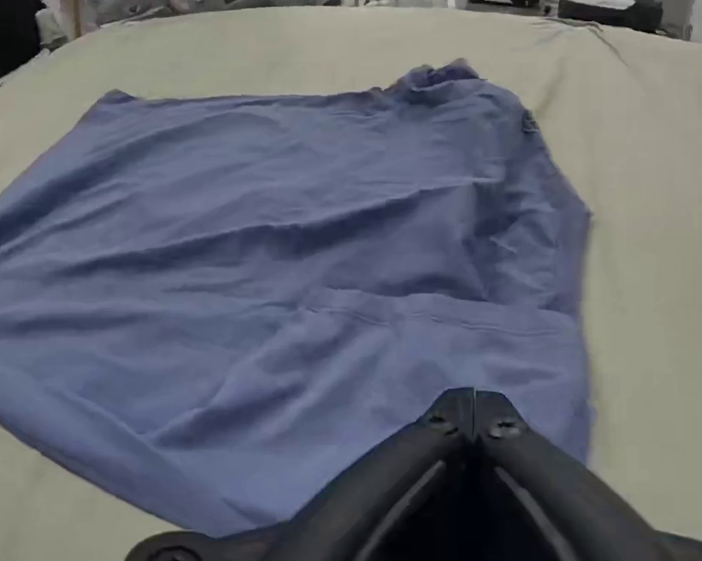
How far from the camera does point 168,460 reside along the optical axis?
0.673 ft

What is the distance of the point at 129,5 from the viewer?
4.466 ft

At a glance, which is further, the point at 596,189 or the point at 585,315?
the point at 596,189

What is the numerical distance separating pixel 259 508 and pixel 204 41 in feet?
2.940

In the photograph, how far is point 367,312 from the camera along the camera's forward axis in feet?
0.862

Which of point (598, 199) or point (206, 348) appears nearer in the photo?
point (206, 348)

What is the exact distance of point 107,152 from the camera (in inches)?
17.79

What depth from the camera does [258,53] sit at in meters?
0.680

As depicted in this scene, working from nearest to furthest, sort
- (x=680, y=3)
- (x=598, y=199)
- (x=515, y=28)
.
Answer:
(x=598, y=199) → (x=515, y=28) → (x=680, y=3)

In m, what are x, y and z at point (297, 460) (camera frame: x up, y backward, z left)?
(-0.088, -0.202, 0.030)

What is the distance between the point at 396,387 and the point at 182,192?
0.271m

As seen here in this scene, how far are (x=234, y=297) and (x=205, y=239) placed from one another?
6.2 cm

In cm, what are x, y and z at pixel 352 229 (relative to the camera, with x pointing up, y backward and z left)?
(3.7, -31.4, 0.0)

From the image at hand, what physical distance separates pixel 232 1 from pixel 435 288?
133.5 cm

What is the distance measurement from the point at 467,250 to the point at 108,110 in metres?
0.572

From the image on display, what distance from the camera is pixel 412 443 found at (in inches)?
3.49

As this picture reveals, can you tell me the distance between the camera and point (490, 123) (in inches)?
14.41

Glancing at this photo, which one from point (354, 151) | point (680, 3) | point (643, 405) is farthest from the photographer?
point (680, 3)

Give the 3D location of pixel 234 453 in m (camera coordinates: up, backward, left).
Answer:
(-0.087, -0.209, 0.063)

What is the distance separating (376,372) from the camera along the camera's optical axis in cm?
23.2

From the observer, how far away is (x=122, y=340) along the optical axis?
27.3cm

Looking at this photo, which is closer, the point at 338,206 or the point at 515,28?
the point at 338,206

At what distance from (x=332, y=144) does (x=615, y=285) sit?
29.7 centimetres
